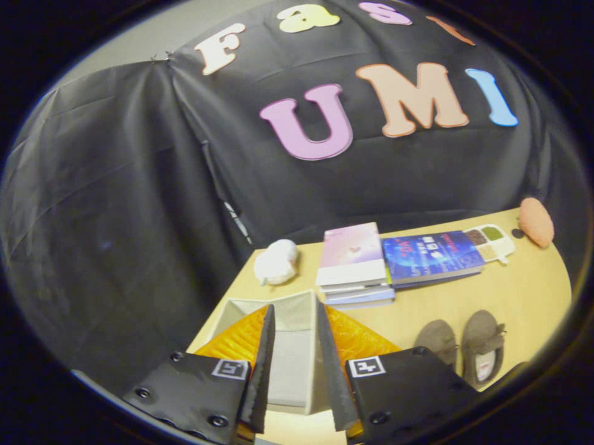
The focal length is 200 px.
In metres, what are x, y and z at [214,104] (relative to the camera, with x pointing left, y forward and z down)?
(0.355, 0.678, -0.587)

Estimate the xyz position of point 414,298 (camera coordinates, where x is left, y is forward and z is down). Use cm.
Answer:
(-29.1, 41.0, 21.2)

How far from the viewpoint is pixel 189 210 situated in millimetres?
752

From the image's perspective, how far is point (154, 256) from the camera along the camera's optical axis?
0.568 m

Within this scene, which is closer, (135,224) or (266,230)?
(135,224)

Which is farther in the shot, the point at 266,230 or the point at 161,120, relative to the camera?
the point at 266,230

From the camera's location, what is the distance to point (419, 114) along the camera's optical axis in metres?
0.504

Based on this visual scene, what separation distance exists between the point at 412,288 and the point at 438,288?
0.240 ft

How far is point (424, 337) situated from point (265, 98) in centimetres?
96.7

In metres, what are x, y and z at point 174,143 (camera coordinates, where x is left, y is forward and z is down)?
(0.506, 0.671, -0.383)

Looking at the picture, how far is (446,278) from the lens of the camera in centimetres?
38.6

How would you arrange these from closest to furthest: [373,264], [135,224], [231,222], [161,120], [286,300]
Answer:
[286,300], [373,264], [135,224], [161,120], [231,222]

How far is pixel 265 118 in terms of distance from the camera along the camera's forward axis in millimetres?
691

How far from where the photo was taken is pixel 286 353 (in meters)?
0.384

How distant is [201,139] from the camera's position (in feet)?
2.561

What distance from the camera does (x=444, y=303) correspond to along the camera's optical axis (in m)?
0.351

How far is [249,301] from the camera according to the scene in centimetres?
38.6

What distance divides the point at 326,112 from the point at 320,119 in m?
0.038

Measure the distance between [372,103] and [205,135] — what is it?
701 millimetres

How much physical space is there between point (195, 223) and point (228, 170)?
304 mm

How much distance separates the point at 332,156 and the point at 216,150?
50.5cm

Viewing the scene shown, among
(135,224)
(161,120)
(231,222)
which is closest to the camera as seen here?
(135,224)

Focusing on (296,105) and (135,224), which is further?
(296,105)
